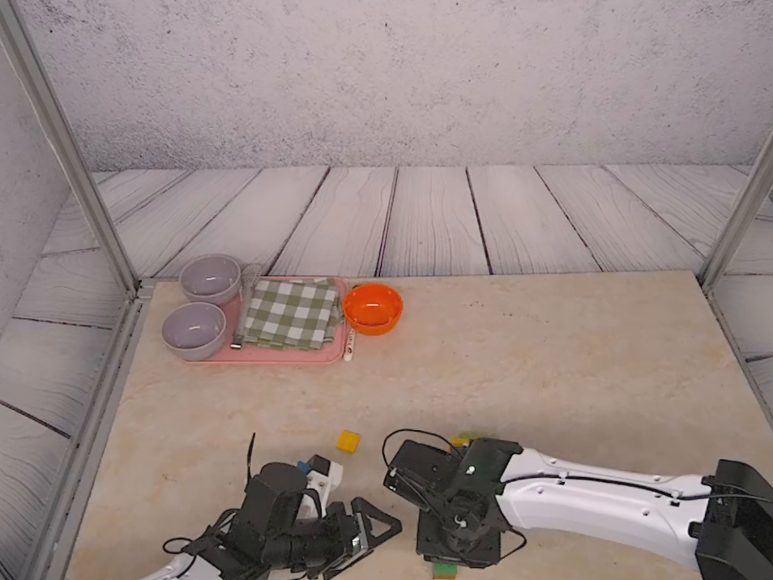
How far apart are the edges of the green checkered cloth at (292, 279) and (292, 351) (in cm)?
15.7
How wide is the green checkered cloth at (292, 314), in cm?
18.1
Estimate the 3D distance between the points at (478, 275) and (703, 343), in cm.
43.9
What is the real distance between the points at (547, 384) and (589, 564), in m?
0.311
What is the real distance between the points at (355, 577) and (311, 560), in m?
0.154
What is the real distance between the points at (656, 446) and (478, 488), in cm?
53.9
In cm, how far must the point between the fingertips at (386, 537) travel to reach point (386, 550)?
7.7
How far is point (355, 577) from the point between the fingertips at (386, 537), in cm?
9.1
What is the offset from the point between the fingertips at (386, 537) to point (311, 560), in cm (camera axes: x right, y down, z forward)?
-8.9, -0.3, -9.0
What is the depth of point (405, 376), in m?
1.087
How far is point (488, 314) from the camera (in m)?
1.184
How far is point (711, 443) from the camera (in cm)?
99.9
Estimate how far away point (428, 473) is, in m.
0.660
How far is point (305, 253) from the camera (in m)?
1.227
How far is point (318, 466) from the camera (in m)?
0.825
